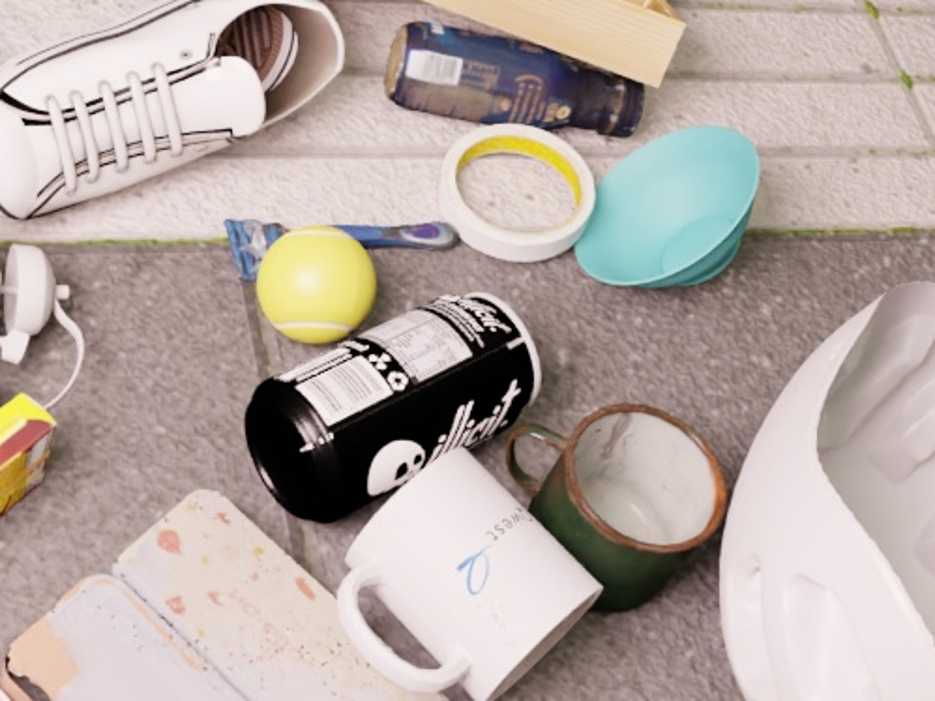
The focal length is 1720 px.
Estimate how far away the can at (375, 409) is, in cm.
90.1
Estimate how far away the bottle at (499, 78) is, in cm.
107.7
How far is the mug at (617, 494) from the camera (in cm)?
89.2
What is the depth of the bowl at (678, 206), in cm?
102.7
